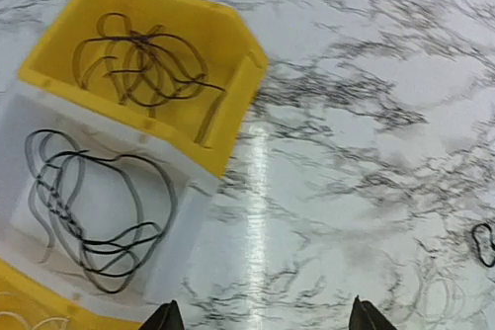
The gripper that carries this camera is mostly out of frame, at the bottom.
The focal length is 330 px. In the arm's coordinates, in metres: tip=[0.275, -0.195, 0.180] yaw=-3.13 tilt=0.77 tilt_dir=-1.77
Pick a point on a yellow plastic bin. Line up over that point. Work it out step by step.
Yellow plastic bin: at (235, 60)
Where the gripper would land: (223, 278)
Gap right in the image ≈ 0.004 m
Gap up in the image ≈ 0.184 m
Image right, in the arm's axes = (cos(yaw), sin(yaw)) = (cos(-3.13), sin(-3.13)) = (-1.000, -0.012)
Image up, in the arm's axes = (-sin(yaw), cos(yaw)) = (0.012, -1.000)
Move = gap right * image right + gap up * image up = 0.004 * (-1.000, -0.012) + 0.184 * (0.012, -1.000) = (-0.002, -0.184) m
New position = tip + move = (0.275, -0.195) + (-0.002, -0.184) = (0.273, -0.379) m
Length of the move = sqrt((-0.002)^2 + (-0.184)^2) = 0.184 m
Lined up before the move (within 0.02 m)? 0.184 >= 0.02, so no
